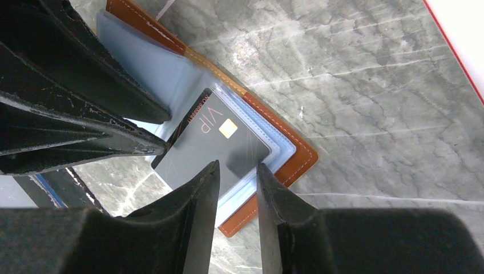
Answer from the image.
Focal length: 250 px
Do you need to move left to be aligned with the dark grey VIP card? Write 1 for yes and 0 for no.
1
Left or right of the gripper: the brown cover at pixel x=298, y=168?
right
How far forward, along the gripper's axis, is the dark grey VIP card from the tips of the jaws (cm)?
2.2 centimetres
